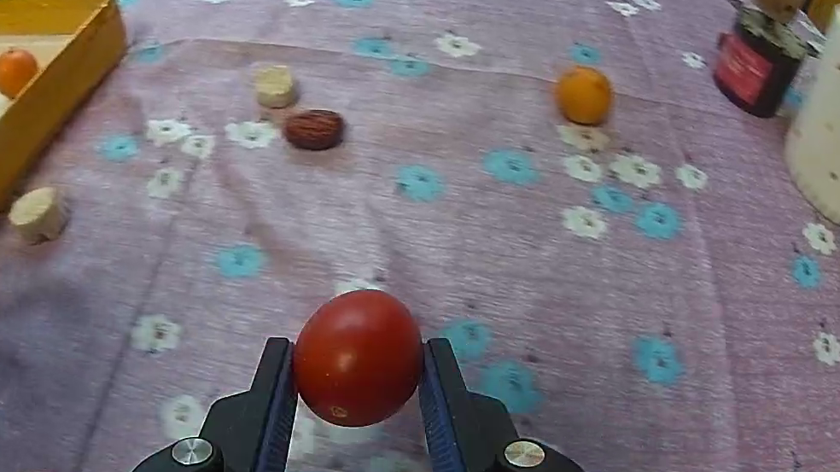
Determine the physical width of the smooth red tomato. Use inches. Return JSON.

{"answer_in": 1.1}

